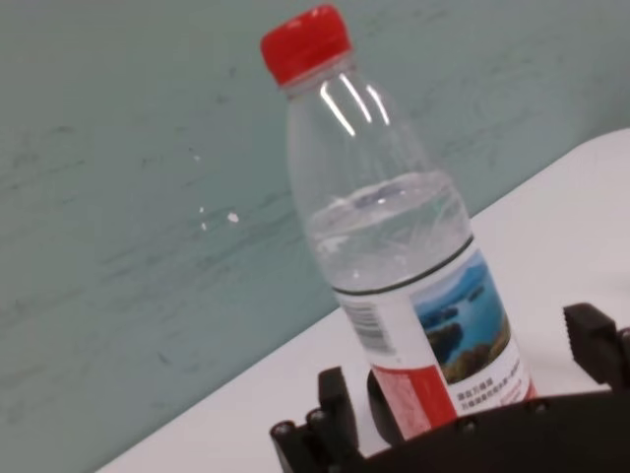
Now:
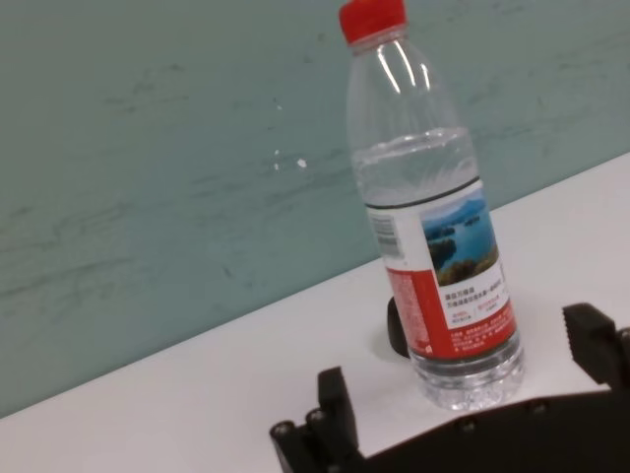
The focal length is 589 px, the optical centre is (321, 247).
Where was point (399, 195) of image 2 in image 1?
[378, 276]
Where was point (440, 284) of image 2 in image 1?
[449, 381]
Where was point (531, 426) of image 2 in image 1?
on the gripper
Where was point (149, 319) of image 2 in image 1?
[74, 437]
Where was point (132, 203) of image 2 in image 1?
[31, 301]
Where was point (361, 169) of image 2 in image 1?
[323, 247]
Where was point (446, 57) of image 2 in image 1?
[374, 77]
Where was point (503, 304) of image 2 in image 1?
[527, 388]
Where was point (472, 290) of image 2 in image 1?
[491, 381]
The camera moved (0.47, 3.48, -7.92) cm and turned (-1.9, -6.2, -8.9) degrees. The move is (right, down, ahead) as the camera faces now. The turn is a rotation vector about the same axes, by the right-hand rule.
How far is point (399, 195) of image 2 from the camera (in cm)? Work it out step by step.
In image 1: (378, 276)
Lens distortion: small
Corrected for the turn = (378, 276) rotated by (1.9, 6.2, 8.9) degrees = (439, 270)
Disparity in y = 270 - 195 = 75 px
Pixels from centre = 270 - 247 = 23 px
Depth = (focal length * move down - pixels from centre * move ahead) / disparity = (589 * 3.48 - 23 * (-7.92)) / 75 = (2049.72 - (-182.16)) / 75 = 2231.88 / 75 = 29.8 cm
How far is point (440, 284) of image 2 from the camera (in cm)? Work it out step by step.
In image 1: (449, 381)
Lens distortion: small
Corrected for the turn = (449, 381) rotated by (1.9, 6.2, 8.9) degrees = (495, 388)
Disparity in y = 388 - 284 = 104 px
Pixels from centre = 388 - 247 = 141 px
Depth = (focal length * move down - pixels from centre * move ahead) / disparity = (589 * 3.48 - 141 * (-7.92)) / 104 = (2049.72 - (-1116.72)) / 104 = 3166.44 / 104 = 30.4 cm
